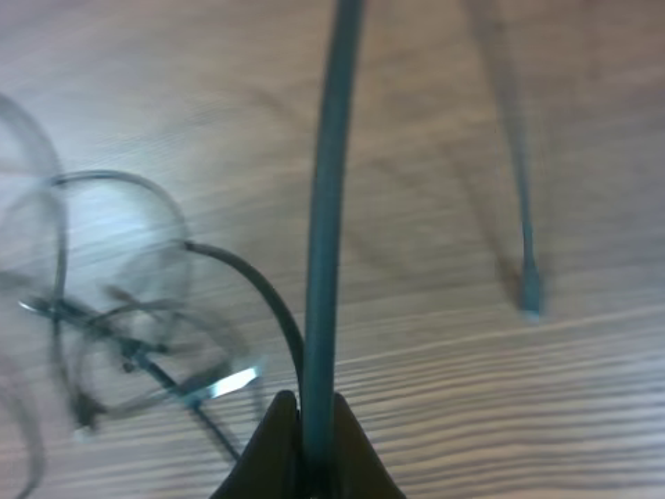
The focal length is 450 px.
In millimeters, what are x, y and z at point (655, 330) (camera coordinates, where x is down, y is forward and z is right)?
(45, 255, 179)

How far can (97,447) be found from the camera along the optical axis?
327 millimetres

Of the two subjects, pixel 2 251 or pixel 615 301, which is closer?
pixel 615 301

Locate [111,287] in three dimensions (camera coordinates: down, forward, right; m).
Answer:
(0.027, 0.309, -0.156)

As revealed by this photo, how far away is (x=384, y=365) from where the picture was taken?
283 mm

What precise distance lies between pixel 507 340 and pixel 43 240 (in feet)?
1.05

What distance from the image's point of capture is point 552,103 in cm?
24.9

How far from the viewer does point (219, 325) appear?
29.8cm

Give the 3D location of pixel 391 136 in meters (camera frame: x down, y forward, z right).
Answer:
(-0.066, 0.266, 0.034)

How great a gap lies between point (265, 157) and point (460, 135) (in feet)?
0.38

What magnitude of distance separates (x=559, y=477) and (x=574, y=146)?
0.640 feet

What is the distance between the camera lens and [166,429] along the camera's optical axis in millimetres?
315

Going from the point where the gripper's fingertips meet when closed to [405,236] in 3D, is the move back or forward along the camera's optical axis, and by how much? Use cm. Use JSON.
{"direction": "forward", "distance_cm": 17.7}

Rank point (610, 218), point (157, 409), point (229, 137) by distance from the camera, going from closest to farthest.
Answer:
point (610, 218), point (229, 137), point (157, 409)

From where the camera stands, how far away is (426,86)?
0.26 m

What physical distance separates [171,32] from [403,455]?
1.009ft

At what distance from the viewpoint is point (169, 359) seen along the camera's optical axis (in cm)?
30.8

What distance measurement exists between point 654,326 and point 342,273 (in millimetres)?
176

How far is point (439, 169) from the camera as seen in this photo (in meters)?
0.26

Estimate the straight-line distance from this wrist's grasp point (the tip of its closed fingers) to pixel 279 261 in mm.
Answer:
196

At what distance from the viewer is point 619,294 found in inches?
10.08

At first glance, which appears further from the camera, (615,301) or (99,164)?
(99,164)

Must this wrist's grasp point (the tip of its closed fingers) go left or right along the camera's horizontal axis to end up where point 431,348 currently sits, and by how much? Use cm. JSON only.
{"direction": "right", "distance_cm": 6.5}

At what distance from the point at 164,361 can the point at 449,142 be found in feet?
0.78

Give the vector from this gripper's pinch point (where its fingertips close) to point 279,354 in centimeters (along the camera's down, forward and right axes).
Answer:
(3.4, 19.9, -3.1)

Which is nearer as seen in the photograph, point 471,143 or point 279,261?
point 471,143

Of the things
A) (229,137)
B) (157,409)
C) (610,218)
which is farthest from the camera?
(157,409)
